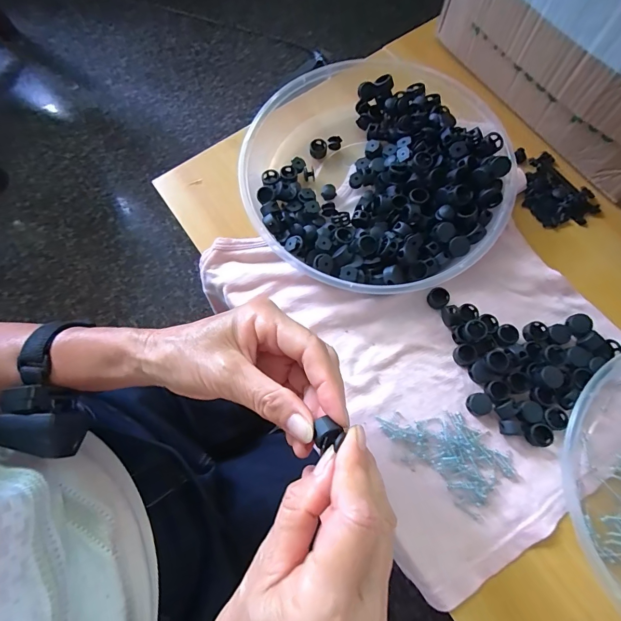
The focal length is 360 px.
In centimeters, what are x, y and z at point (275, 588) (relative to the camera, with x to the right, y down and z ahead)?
(-1.5, 12.2, 16.0)

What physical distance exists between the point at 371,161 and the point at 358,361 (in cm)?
19.2

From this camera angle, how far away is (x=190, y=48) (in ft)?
3.62

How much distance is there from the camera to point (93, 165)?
994 millimetres

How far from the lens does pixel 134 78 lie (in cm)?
108.1

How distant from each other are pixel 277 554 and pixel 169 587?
0.22 metres

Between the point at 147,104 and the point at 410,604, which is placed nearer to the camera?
the point at 410,604

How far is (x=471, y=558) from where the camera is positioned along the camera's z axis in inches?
10.18

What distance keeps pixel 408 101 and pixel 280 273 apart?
8.18 inches

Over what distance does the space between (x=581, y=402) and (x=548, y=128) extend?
10.26 inches

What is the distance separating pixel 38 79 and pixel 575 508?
5.019ft

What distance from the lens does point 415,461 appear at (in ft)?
0.91

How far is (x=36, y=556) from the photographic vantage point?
0.22 m

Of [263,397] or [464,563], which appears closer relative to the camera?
[263,397]

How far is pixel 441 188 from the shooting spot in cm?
31.5

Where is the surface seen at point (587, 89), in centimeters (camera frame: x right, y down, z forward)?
(22.4, -17.8, 29.4)

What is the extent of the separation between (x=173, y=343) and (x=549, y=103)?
0.38m

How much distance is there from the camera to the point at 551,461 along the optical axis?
0.28 m

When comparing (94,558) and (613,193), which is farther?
(613,193)

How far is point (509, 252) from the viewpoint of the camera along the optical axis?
12.75 inches

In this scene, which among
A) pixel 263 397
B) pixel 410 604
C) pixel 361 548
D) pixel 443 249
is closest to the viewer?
pixel 361 548

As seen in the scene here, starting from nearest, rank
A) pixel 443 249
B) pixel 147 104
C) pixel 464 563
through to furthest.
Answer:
pixel 464 563 → pixel 443 249 → pixel 147 104

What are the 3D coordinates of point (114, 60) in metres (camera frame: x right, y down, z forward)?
(-0.586, -0.749, 1.091)
